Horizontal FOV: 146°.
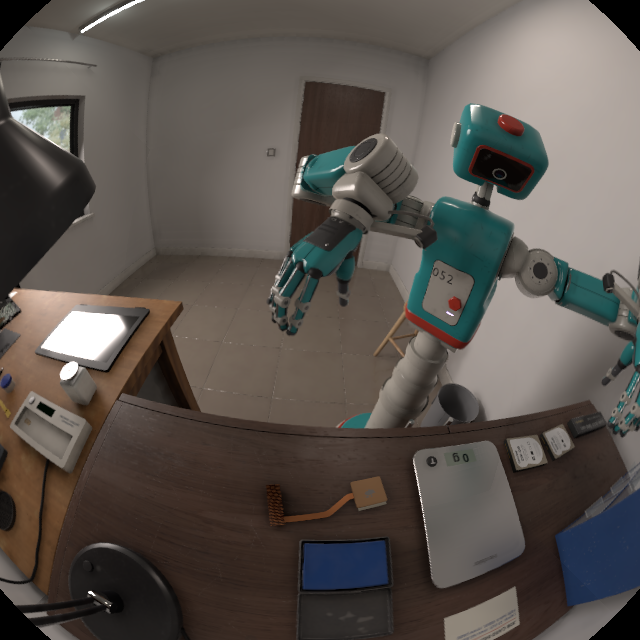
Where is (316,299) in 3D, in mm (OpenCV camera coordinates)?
(-30, -177, 2167)

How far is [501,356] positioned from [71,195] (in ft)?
4.51

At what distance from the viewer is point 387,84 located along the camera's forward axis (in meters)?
1.63

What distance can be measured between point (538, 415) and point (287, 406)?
1.13 metres

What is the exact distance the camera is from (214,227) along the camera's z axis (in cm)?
255.1

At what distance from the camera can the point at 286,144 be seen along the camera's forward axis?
2.05m

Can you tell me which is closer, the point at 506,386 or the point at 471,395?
the point at 506,386

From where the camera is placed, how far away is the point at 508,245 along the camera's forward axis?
333 mm

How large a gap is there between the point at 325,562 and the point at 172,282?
254.4 cm

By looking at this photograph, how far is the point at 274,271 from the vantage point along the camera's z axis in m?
2.53

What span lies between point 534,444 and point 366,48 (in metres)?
3.07

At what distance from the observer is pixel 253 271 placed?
8.155ft

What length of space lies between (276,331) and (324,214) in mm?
1445

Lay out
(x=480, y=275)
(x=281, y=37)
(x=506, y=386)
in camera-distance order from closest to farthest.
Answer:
(x=480, y=275), (x=506, y=386), (x=281, y=37)

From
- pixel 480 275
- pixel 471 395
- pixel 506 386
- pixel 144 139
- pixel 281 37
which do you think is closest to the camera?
pixel 480 275

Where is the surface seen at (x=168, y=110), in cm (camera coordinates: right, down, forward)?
(-162.7, -225.0, 168.0)

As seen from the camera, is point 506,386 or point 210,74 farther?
point 210,74

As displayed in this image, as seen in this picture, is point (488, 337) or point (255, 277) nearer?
point (488, 337)

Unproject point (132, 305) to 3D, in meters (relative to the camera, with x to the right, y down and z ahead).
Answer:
(-0.560, -0.043, 0.607)

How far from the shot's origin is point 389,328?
194.0 centimetres

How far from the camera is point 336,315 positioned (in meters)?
2.00

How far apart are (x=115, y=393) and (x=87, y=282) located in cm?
213.2

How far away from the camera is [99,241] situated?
1642mm
